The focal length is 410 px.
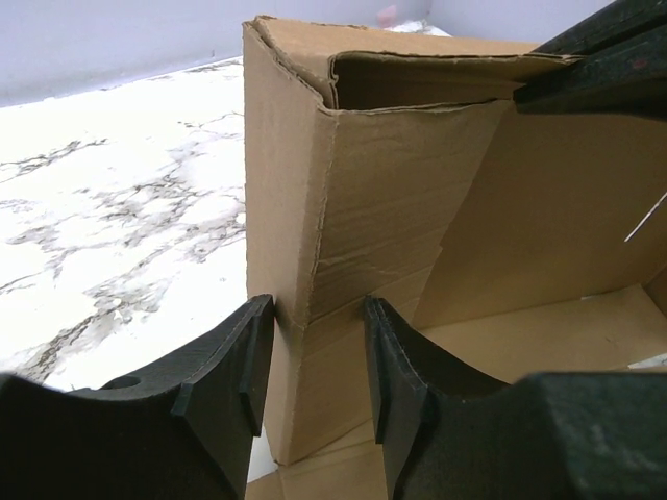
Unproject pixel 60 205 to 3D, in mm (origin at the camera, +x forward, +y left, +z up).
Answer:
(288, 197, 35)

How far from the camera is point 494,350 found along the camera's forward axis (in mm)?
272

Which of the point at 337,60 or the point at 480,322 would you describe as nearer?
the point at 337,60

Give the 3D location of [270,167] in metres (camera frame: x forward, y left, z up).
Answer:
(0.123, 0.020, 0.026)

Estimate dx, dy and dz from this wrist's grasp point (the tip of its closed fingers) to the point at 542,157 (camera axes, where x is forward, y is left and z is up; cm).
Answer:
(2.6, -9.5, 6.1)

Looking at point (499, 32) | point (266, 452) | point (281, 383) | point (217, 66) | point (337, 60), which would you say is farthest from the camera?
point (499, 32)

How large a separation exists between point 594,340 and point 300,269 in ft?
0.887

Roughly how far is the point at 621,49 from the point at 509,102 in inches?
1.20

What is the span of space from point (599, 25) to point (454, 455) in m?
0.103

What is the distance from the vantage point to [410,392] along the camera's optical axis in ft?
0.237

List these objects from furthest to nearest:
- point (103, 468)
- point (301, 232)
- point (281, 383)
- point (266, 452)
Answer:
point (266, 452) > point (281, 383) > point (301, 232) > point (103, 468)

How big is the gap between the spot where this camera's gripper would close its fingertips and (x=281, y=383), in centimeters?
3.8

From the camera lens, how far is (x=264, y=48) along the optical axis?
106 millimetres

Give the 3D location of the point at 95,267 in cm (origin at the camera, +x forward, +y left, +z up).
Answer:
(26.2, 15.6, -0.8)

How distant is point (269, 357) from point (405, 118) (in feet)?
0.319

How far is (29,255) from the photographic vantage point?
259mm

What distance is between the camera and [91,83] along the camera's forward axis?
0.383m

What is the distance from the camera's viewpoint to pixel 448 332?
272 mm

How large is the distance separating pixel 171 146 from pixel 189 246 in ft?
0.374

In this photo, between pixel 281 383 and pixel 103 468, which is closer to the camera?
pixel 103 468

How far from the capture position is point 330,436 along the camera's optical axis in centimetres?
21.3

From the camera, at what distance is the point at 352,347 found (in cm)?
15.9

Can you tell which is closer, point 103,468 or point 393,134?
point 103,468

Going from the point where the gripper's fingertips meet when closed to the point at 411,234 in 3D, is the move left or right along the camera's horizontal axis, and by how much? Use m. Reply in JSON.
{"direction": "right", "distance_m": 0.031}

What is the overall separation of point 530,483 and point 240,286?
0.250 m

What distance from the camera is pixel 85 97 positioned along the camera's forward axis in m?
0.371

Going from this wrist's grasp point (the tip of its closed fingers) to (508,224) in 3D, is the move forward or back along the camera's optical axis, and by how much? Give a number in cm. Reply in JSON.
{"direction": "forward", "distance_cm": 5.8}
